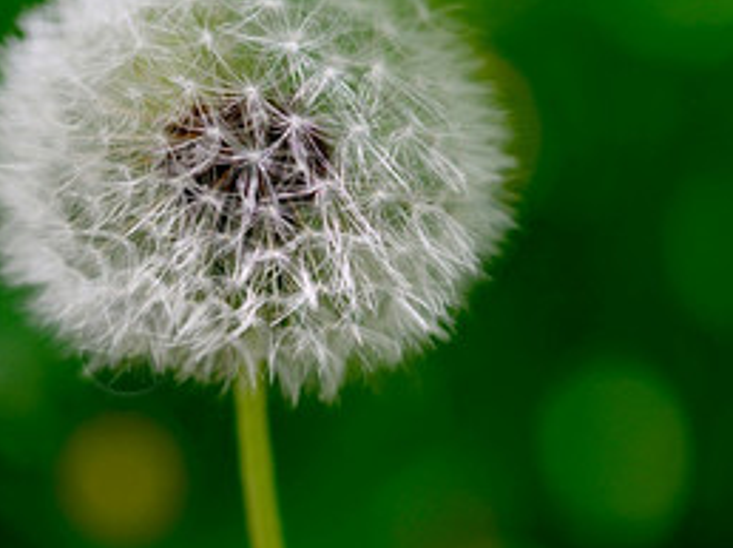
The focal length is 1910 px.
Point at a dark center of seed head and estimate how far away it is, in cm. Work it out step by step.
Location: (248, 160)
Edges: (169, 146), (330, 174)
Span in pixels = √((330 - 169)² + (174 - 146)²) = 163 px
True span ≈ 1.4 cm
Distance from the camera = focal length · true span / span in pixels = 1910 · 1.4 / 163 = 16.4 cm
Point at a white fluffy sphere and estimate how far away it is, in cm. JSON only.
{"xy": [242, 163], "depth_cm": 16.1}
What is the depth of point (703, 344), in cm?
23.2
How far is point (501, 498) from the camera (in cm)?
23.2
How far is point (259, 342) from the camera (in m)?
0.158
